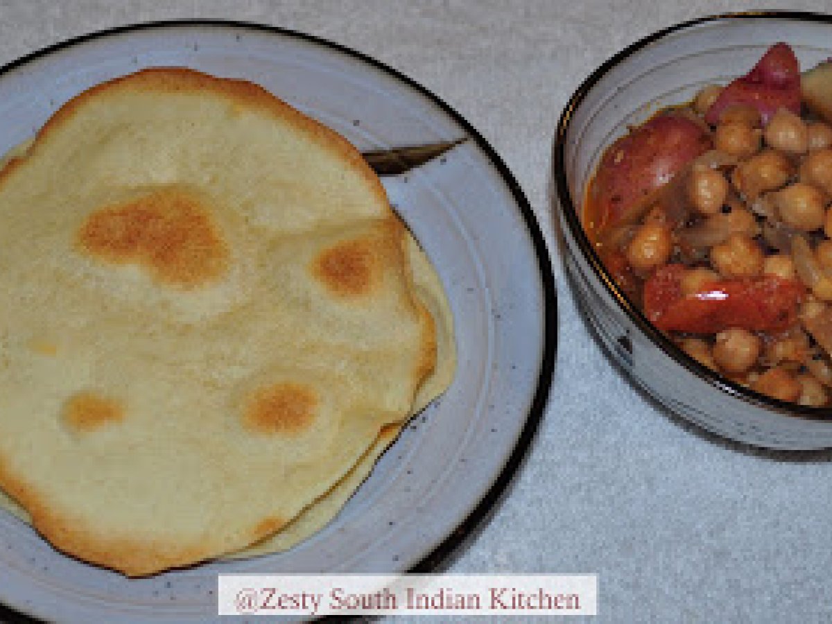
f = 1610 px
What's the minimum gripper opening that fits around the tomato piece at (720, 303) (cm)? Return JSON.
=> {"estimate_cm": 1.8}
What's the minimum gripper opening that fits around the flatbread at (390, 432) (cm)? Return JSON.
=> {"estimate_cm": 13.9}
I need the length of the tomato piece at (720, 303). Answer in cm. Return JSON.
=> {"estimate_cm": 5.5}
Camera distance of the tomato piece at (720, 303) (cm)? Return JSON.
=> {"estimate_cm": 56.5}
